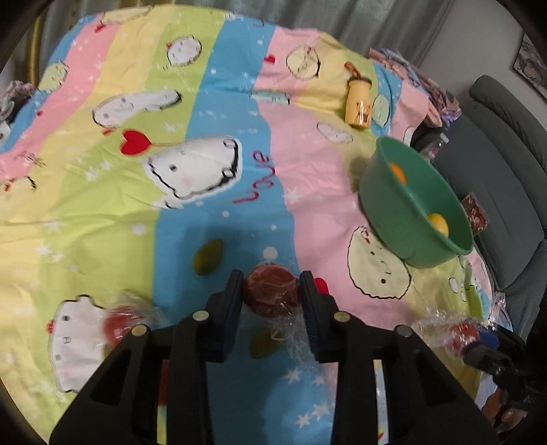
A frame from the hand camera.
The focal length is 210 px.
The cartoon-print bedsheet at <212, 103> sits 32.7 centimeters from the camera.
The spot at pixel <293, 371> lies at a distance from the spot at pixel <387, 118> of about 73.1 centimeters.
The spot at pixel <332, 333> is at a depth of 7.2 centimeters.
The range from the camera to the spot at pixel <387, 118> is 56.2 centimeters.
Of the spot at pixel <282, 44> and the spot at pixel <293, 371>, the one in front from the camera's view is the spot at pixel <293, 371>.
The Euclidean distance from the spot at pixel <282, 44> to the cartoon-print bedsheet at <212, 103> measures 24.3 centimeters.
